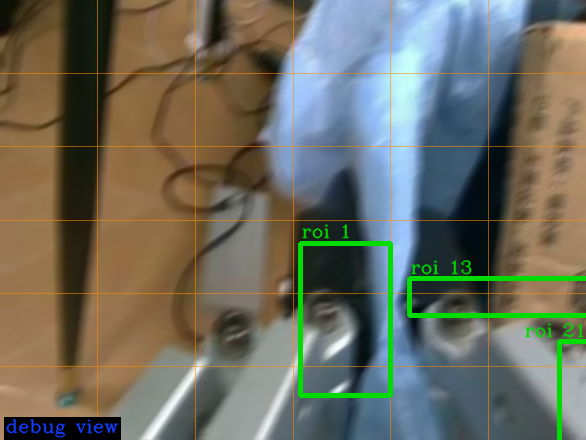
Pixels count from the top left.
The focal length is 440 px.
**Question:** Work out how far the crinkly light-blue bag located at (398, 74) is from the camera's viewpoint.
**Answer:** About 0.106 metres.

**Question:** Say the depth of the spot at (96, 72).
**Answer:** About 0.462 metres.

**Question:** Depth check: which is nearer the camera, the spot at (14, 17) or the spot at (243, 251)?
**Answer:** The spot at (243, 251).

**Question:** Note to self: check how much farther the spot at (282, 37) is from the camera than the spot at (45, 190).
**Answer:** About 0.456 metres.

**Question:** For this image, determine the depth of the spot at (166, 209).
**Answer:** About 1.052 metres.

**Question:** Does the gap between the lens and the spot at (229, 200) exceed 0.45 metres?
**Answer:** Yes.

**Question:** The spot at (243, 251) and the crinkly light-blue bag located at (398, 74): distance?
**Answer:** About 0.919 metres.

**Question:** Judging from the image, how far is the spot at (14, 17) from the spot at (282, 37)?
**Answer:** About 0.758 metres.

